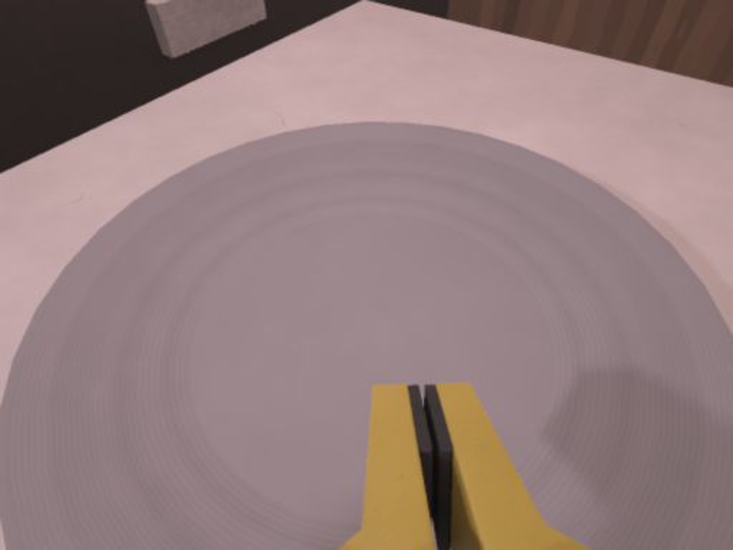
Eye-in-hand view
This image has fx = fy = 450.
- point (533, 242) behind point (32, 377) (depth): 56 millimetres
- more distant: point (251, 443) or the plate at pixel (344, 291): the plate at pixel (344, 291)
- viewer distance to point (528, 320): 184 millimetres
